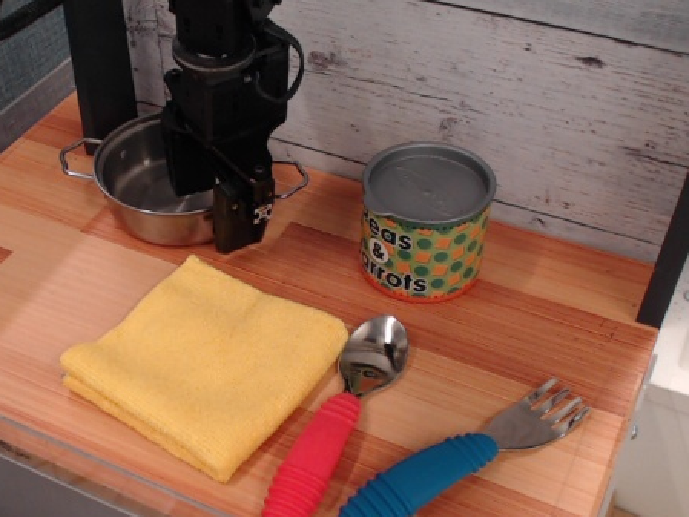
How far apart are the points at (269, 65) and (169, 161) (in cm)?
9.6
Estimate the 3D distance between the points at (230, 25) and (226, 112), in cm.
4.9
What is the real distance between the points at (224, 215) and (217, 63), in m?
0.078
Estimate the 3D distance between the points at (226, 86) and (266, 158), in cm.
3.9
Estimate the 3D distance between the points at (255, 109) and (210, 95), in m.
0.030
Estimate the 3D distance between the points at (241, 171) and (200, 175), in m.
0.086
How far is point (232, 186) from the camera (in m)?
0.465
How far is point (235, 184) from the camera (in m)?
0.466
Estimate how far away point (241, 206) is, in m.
0.471
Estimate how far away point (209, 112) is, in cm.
45.3
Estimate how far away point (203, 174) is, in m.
0.534
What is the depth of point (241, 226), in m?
0.495
